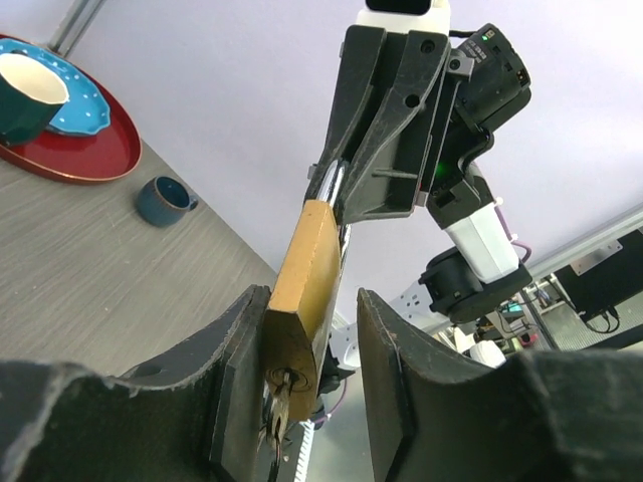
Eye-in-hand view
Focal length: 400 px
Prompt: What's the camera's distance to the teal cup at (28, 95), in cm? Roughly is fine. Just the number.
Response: 51

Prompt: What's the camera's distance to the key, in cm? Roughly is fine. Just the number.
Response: 15

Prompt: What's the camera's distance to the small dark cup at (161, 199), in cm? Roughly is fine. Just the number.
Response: 68

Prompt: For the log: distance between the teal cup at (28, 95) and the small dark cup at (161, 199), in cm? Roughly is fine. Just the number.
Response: 23

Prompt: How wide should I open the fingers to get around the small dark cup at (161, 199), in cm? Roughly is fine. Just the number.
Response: 10

